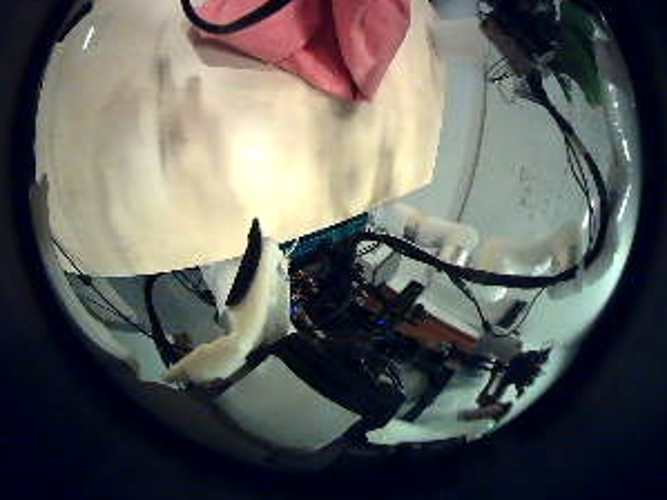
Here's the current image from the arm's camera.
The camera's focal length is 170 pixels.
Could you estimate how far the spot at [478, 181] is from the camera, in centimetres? Approximately 82.7 centimetres.
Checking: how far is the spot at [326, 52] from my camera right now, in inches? Approximately 4.4 inches.
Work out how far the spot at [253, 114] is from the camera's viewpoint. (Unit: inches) Approximately 5.9 inches.
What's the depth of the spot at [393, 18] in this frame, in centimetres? Approximately 7.0 centimetres.
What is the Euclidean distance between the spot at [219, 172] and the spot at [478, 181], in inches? Approximately 51.1 inches.
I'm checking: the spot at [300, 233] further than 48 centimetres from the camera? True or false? False.
